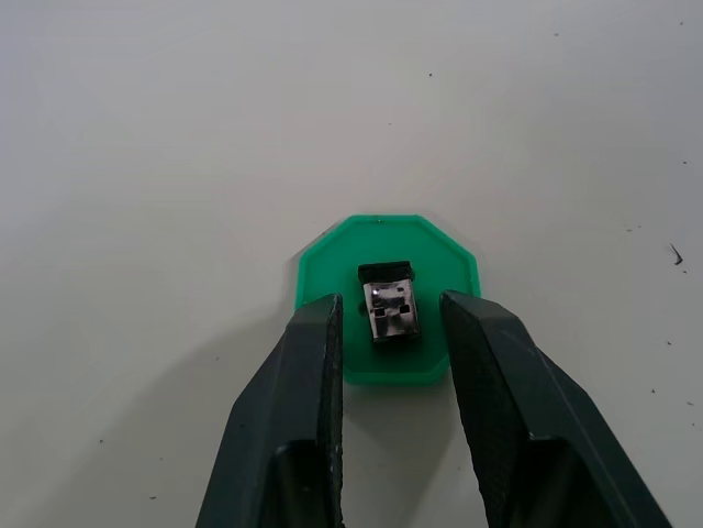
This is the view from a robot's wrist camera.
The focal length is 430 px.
Could you tell me how far apart the spot at pixel (414,413) and the green disc at (387,298) really are? Answer in a sentence.
That's roughly 0.027 metres.
Is it the case that the spot at pixel (647,241) is closer to the camera than the spot at pixel (414,413)? Write 1 for yes and 0 for no.
0
The spot at pixel (301,352) vs the green disc at (387,298): is the first one farther from the camera? Write 1 for yes and 0 for no.
0
If I'm looking through this camera, how far away is the spot at pixel (216,319)? Tell me briefly.
Around 0.111 metres.
What distance is the spot at pixel (618,238) from the camera at? Tell me briefly.
Estimated at 0.122 metres.
From the camera, how far is the spot at pixel (386,224)? Answer in a sentence.
It's about 0.120 metres away.
The spot at pixel (416,448) closer than 0.15 metres to the lens? Write 1 for yes and 0 for no.
1
